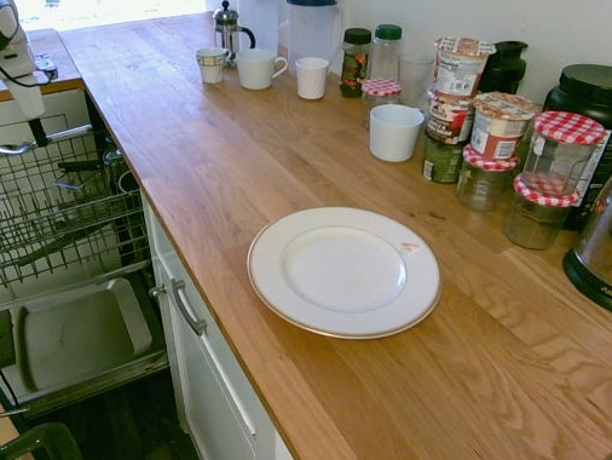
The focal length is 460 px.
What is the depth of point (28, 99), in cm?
83.9
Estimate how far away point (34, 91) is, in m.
0.840
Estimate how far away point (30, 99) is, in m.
0.841
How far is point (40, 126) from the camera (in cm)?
95.3
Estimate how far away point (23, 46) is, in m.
0.853
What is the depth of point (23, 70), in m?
0.822
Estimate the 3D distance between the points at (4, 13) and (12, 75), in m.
0.106
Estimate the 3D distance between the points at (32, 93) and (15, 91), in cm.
2.7
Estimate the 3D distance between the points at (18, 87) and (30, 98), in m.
0.026
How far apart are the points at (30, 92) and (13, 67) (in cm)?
4.9
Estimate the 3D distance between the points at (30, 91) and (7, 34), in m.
0.107
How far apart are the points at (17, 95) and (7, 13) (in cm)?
13.7
